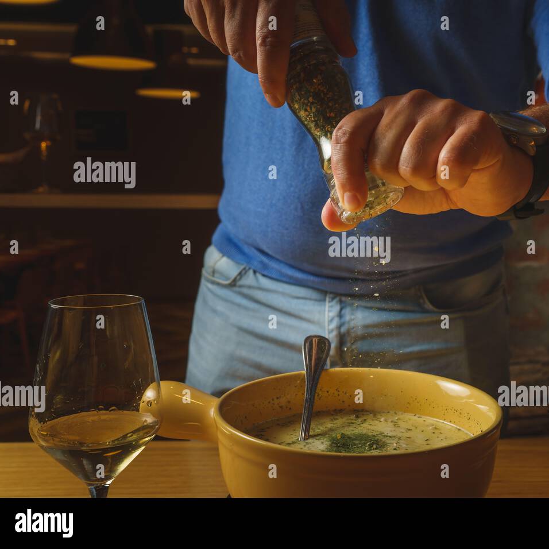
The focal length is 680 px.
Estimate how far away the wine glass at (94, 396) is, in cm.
53.4
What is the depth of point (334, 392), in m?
0.540
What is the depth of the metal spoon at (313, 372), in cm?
67.3
